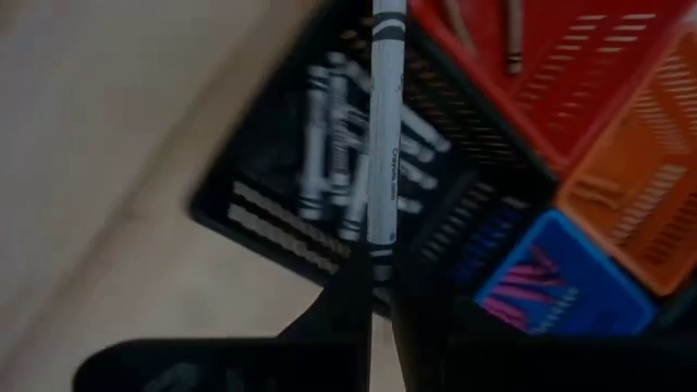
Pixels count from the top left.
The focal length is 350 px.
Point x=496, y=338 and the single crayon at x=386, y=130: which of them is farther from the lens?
single crayon at x=386, y=130
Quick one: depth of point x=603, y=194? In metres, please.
0.274
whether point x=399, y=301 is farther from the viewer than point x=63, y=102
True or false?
False
